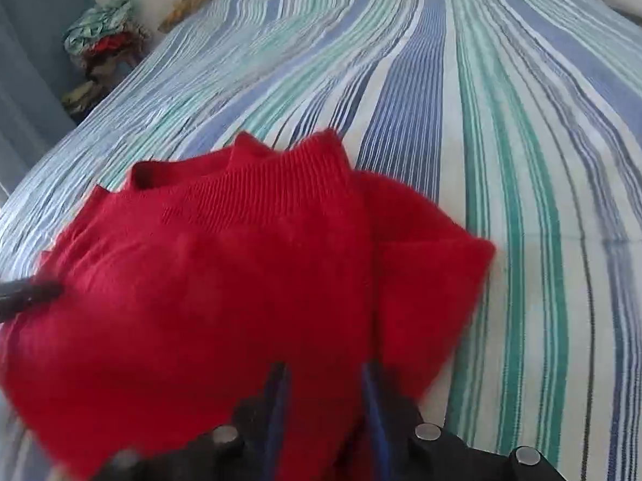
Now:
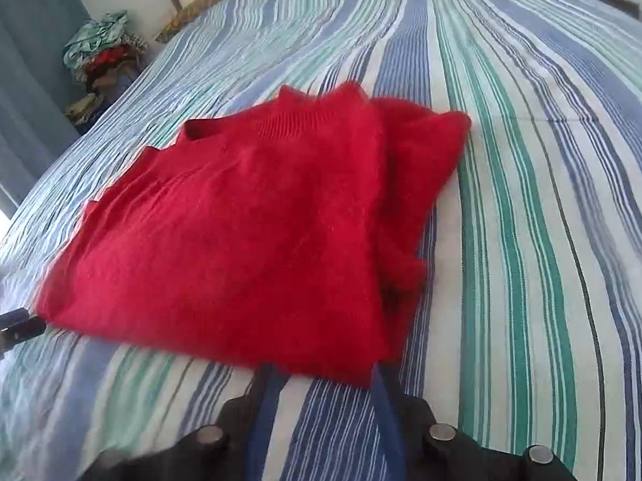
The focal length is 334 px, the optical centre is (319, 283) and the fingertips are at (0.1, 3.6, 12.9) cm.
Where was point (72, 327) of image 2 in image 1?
[19, 410]
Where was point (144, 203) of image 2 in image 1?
[85, 274]
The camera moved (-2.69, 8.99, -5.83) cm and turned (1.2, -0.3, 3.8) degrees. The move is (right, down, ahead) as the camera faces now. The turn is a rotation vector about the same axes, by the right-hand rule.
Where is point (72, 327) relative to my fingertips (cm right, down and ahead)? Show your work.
Same point in image 1: (19, 410)
Lens distortion: too large to triangulate
Depth ≈ 23.2 cm
Right of the camera ≈ -21.6 cm
Down from the camera ≈ 3.8 cm
Offset = (right, down, depth) - fingertips = (-21.6, 3.8, 23.2) - (0.1, 3.6, 12.9) = (-21.7, 0.2, 10.3) cm
If I closed now, would that point be between the fingertips? no
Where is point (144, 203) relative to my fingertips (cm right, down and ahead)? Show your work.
Same point in image 1: (85, 274)
Lens distortion: too large to triangulate
Depth ≈ 27.0 cm
Right of the camera ≈ -16.1 cm
Down from the camera ≈ -7.3 cm
Offset = (right, down, depth) - fingertips = (-16.1, -7.3, 27.0) - (0.1, 3.6, 12.9) = (-16.2, -10.9, 14.1) cm
If I closed now, would that point be between the fingertips? no
